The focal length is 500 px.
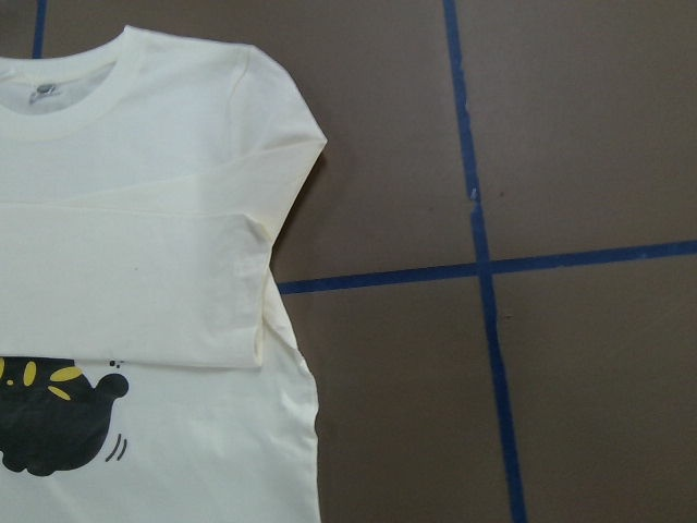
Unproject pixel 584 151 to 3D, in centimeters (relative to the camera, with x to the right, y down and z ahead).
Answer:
(17.9, -8.2, 38.3)

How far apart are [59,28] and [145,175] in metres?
0.197

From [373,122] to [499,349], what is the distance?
0.207 meters

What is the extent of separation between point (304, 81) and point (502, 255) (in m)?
0.225

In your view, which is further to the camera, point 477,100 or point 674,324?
point 477,100

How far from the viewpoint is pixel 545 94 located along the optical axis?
399 millimetres

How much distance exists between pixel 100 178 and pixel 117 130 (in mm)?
47

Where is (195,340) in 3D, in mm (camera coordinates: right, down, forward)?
(-121, 63, 393)

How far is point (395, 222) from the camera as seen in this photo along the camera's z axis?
0.395 metres

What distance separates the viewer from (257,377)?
1.263 ft

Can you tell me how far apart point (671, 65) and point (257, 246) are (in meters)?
0.350

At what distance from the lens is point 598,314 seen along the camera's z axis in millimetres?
355

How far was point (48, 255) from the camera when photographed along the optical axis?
0.436 meters

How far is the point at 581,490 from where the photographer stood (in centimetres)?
33.2

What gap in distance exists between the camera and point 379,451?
0.358 m

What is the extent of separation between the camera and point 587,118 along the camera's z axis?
389mm

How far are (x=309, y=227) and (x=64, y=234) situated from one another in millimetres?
219

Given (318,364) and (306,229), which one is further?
(306,229)

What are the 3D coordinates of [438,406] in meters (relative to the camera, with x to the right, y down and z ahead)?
(0.063, 0.105, 0.358)

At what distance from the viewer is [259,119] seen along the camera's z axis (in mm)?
436

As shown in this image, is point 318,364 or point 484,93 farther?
point 484,93
